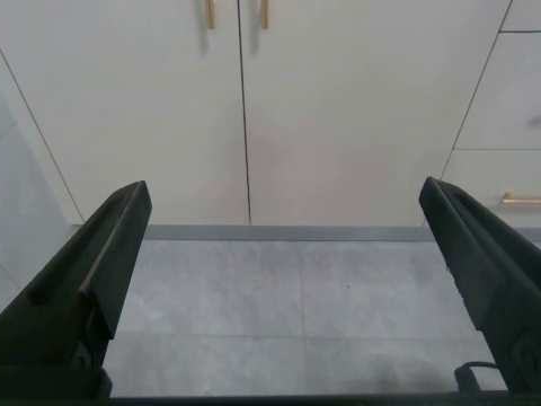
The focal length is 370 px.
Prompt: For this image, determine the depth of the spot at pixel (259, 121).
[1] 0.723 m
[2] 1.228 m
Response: 1

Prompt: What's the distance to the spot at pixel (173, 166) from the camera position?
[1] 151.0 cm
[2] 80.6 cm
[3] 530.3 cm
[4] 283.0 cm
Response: 2

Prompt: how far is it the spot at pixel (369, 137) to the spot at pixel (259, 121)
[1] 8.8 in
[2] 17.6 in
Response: 1

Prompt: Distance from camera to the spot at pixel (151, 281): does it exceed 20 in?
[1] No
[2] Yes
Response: 2

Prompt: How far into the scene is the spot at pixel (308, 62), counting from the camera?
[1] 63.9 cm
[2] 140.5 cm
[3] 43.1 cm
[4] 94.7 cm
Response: 1

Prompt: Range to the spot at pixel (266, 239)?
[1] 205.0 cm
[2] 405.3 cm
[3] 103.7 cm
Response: 3

